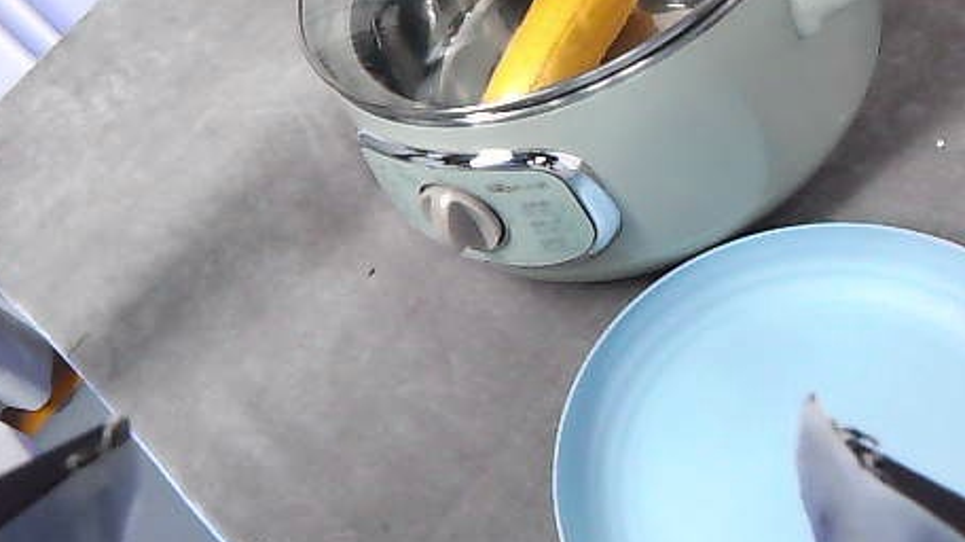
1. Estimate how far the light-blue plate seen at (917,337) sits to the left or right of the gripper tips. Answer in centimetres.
Around 17 cm to the right.
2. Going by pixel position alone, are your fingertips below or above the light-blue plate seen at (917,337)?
In the image, the fingertips are below the light-blue plate seen at (917,337).
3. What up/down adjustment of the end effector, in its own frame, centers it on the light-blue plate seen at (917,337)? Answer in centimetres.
Go 9 cm down.
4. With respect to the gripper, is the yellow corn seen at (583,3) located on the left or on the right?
I'd say right.
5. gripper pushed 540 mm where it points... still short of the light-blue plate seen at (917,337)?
Nope
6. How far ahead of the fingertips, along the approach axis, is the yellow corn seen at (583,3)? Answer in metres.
0.34 m in the pointing direction.
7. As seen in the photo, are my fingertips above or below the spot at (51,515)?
The fingertips appear above the spot at (51,515) in the photo.
